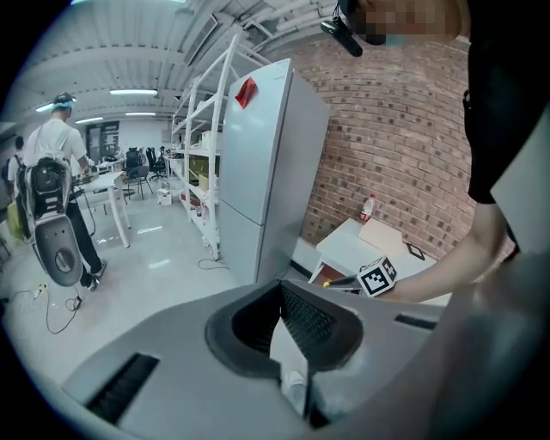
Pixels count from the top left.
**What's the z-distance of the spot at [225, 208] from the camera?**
That's 92.1 centimeters.

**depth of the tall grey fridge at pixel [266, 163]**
The camera is 58.0 centimeters from the tall grey fridge at pixel [266, 163].

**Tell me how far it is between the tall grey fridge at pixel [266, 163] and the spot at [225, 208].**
It's about 51.1 centimeters.

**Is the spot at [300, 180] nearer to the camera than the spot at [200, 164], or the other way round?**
That's the spot at [300, 180].

